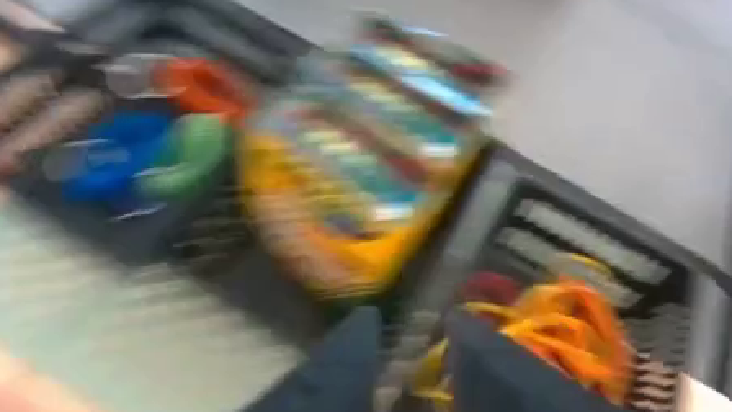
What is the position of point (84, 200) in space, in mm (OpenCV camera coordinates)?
(-143, -3, 269)

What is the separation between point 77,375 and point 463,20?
1932 mm

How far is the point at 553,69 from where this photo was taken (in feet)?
6.447

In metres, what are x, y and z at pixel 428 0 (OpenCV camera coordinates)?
(0.240, -0.776, 2.046)

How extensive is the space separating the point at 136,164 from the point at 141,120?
0.029 m

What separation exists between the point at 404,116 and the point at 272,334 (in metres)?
0.125

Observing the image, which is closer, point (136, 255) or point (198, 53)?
point (136, 255)

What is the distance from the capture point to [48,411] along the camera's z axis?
1.157 feet

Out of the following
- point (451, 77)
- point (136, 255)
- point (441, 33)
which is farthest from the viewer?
point (441, 33)

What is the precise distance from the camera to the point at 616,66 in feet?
6.702

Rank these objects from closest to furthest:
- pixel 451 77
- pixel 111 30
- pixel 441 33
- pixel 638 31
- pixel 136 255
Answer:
pixel 451 77 → pixel 136 255 → pixel 111 30 → pixel 441 33 → pixel 638 31

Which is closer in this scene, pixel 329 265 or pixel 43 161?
pixel 329 265

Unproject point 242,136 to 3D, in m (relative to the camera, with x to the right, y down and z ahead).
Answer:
(-0.064, -0.036, 0.280)

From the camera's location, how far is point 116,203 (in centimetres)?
27.1

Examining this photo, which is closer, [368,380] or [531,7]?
[368,380]

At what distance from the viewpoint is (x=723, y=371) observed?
4.594ft

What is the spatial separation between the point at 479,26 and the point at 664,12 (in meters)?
0.923

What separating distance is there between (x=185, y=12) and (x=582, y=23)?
2.168 metres

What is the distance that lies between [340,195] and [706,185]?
1960 mm

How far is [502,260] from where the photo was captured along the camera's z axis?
310 mm

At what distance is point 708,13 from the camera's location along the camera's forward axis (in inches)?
92.79

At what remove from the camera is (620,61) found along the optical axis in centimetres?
205.9

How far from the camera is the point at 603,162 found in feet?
5.753
